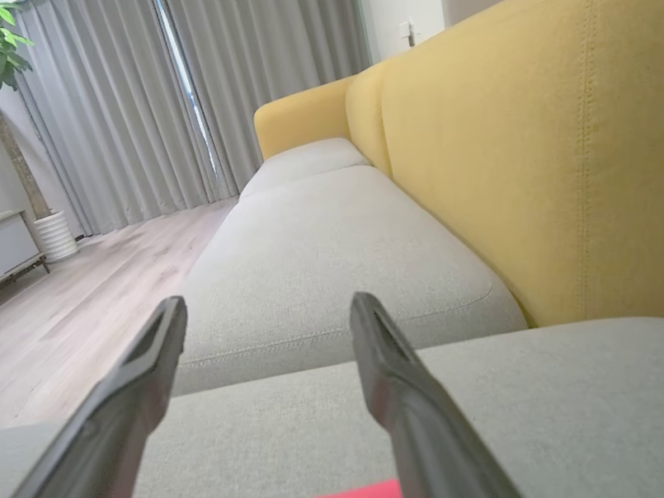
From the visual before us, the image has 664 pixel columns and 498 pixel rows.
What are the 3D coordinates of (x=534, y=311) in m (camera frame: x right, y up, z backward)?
(0.263, -0.084, -0.578)

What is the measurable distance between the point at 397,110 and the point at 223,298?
828 mm

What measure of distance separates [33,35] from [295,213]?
11.975 feet

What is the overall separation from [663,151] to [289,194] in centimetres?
94.4

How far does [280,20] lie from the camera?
3.278 metres

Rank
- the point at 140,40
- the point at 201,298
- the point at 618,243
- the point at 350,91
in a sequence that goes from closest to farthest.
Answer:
the point at 618,243 → the point at 201,298 → the point at 350,91 → the point at 140,40

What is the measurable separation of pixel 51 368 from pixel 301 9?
3.120 m

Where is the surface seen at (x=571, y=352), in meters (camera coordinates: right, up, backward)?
(0.202, -0.089, -0.374)

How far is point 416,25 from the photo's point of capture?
77.92 inches

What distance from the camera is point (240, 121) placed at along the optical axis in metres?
3.493

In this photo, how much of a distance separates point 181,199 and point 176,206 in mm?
92

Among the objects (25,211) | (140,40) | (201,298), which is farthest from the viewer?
(140,40)

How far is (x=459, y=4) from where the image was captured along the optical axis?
1.487 meters

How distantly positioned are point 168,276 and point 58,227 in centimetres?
165.3

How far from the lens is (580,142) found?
1.493ft

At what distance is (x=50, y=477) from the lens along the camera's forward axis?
0.053m

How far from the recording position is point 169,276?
6.502ft

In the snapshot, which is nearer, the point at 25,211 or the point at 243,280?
the point at 243,280

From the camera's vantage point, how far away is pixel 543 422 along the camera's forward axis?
0.969 feet

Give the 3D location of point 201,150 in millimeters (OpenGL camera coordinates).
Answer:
(-1159, 882, -3552)

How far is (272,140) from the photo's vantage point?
2.750m

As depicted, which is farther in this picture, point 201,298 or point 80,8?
point 80,8
